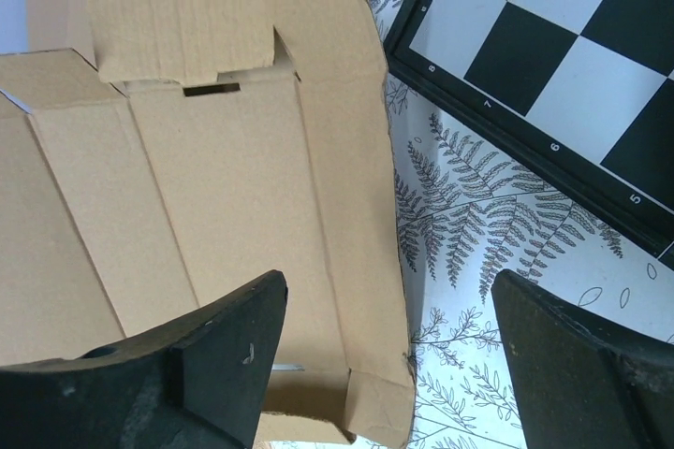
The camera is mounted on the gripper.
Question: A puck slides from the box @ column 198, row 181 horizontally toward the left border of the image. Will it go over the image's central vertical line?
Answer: no

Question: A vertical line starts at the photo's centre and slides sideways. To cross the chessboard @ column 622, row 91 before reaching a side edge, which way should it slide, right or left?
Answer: right

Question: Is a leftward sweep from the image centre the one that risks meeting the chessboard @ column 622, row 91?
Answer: no

